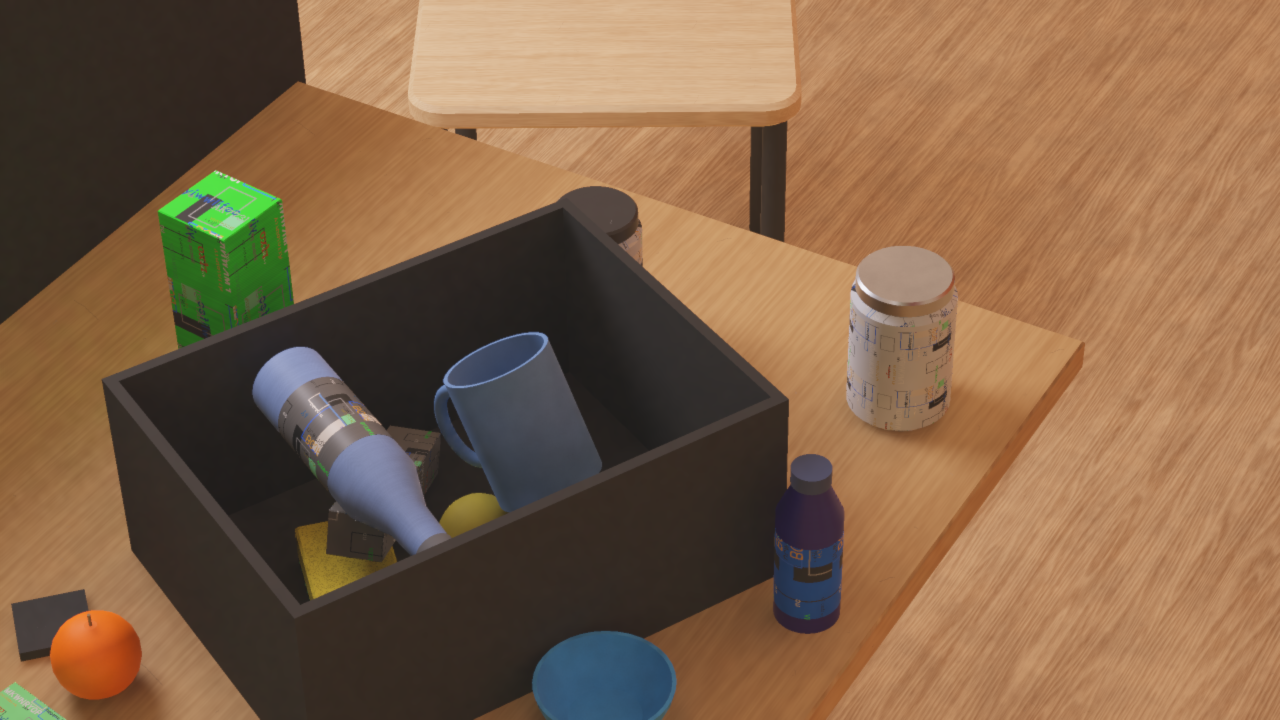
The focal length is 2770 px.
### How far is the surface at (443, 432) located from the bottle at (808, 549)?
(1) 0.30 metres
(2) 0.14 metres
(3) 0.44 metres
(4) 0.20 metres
1

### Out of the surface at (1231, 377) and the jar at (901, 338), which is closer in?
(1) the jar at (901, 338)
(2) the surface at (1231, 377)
1

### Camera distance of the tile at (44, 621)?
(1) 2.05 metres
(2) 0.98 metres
1

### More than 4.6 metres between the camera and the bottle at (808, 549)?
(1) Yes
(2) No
2

